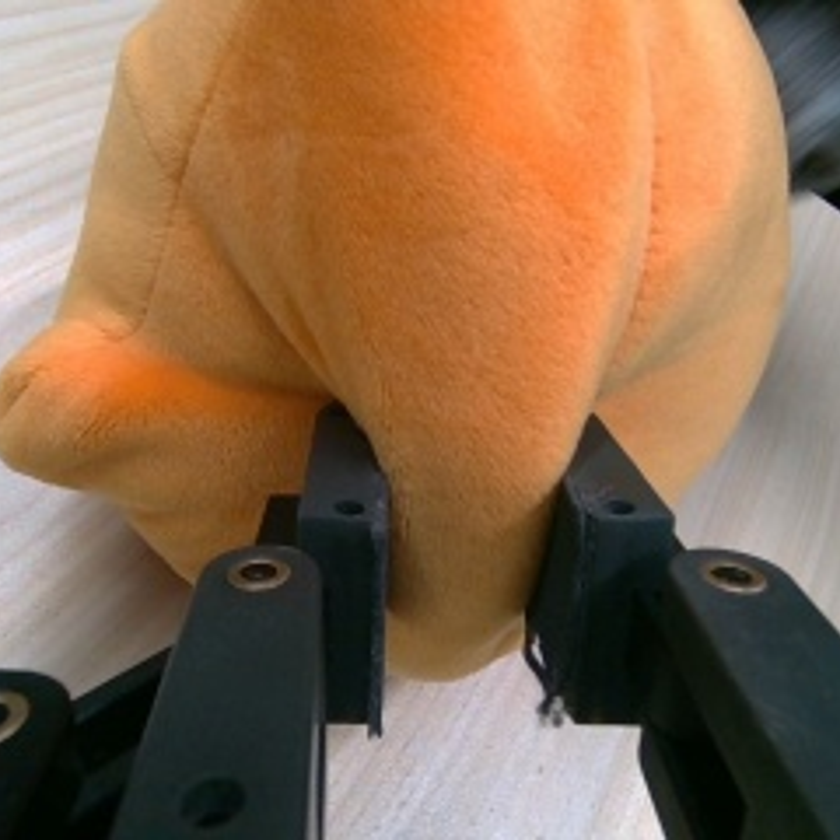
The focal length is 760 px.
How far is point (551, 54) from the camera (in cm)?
7.6
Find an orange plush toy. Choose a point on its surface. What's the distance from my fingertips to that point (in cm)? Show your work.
Where the fingertips would meet: pixel (449, 470), depth ≈ 11.4 cm
Orange plush toy: pixel (432, 264), depth ≈ 7.8 cm
Ahead = object depth − fingertip depth = 7.8 − 11.4 = -3.6 cm
Right of the fingertips ≈ -0.5 cm
Down from the fingertips ≈ -2.3 cm
Distance = √(ahead² + right² + down²) = √((-3.6)² + (-0.5)² + (-2.3)²) = 4.3 cm
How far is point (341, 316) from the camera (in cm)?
8.2
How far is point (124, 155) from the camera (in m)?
0.094
